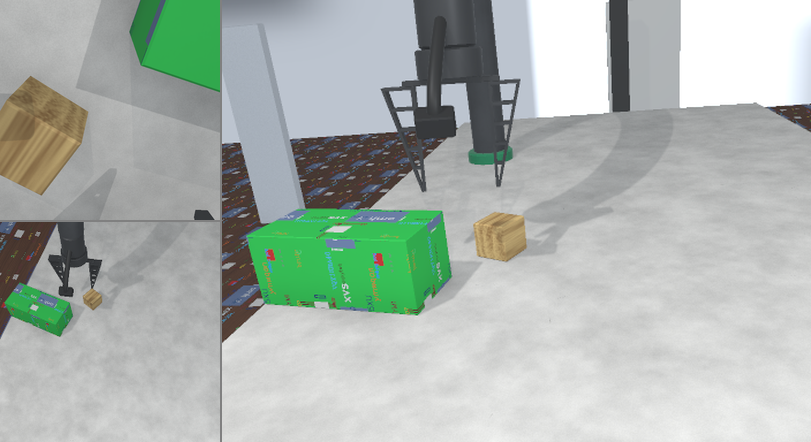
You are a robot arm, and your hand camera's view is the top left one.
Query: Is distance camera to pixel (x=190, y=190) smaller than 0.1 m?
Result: no
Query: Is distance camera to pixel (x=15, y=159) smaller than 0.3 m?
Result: yes
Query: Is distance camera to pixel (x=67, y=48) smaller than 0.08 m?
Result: no
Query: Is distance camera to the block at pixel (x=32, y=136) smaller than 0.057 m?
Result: no
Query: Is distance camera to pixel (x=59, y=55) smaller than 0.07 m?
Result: no
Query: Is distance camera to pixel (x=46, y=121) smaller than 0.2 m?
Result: yes
